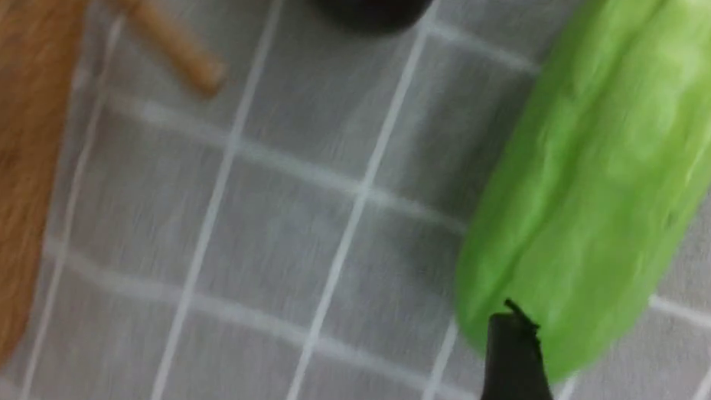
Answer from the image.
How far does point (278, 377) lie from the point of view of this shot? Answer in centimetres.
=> About 21.9 centimetres.
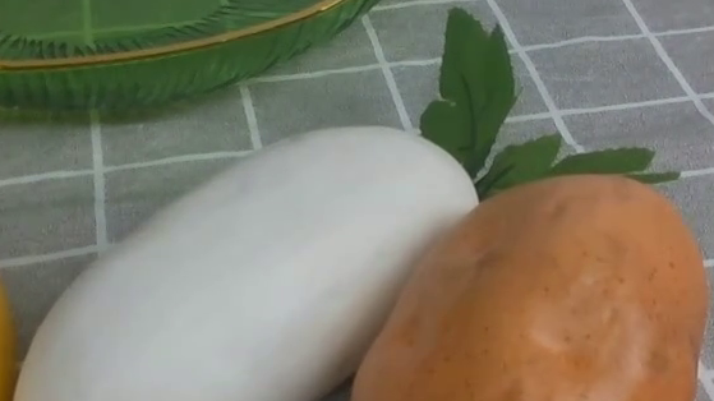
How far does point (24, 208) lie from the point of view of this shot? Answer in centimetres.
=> About 34.1 centimetres.
